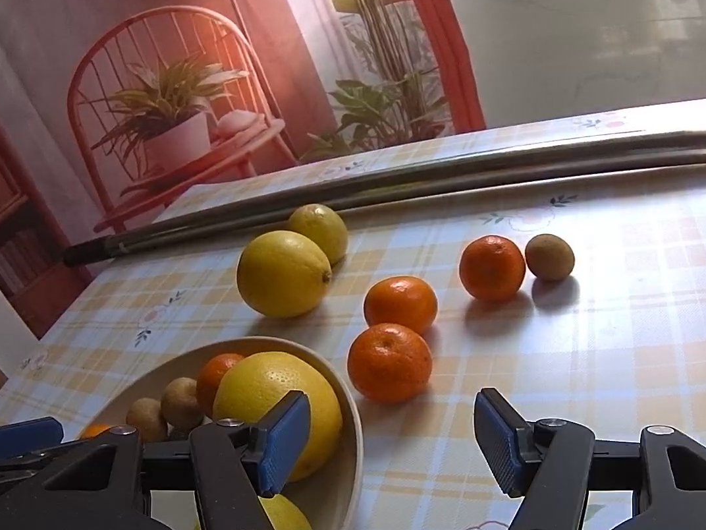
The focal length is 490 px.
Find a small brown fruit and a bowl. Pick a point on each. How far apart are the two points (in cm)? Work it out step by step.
Small brown fruit: at (548, 256), depth ≈ 25.3 cm
Bowl: at (328, 494), depth ≈ 19.2 cm
Difference across the image ≈ 15.0 cm
Depth difference = 25.3 - 19.2 = 6.1 cm
Total distance = √(difference across the image² + depth difference²) = √(15.0² + 6.1²) = 16.2 cm
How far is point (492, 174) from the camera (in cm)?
35.5
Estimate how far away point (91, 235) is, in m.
0.901
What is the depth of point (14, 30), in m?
0.649
